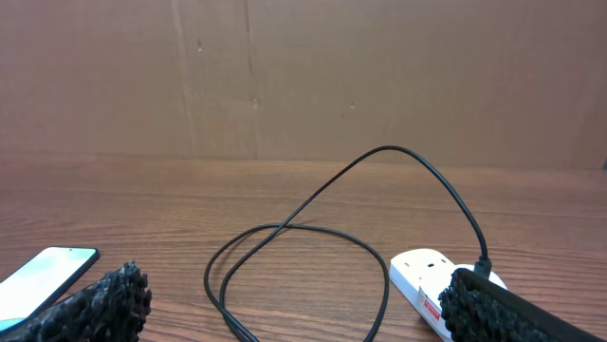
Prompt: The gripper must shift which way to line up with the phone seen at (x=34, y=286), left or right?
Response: Left.

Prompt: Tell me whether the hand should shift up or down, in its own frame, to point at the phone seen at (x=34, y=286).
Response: Down.

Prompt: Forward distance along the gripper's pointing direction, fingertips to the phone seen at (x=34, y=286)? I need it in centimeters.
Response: 17.5 cm.

